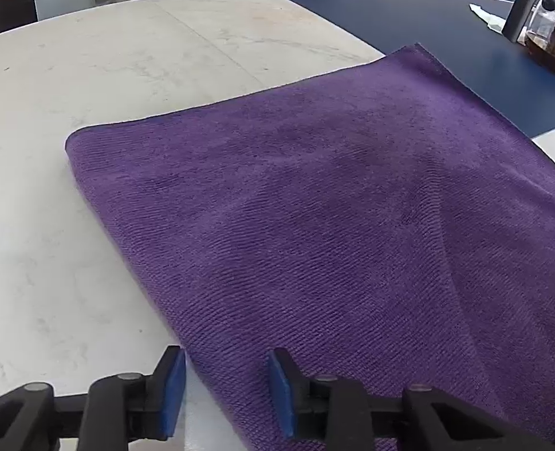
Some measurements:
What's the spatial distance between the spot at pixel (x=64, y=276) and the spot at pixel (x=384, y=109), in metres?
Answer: 0.247 m
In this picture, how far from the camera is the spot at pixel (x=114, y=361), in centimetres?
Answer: 16.0 cm
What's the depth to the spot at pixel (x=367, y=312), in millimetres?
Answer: 182 mm
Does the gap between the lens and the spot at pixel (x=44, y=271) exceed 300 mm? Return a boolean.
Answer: false
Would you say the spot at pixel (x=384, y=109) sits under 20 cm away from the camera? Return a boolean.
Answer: false
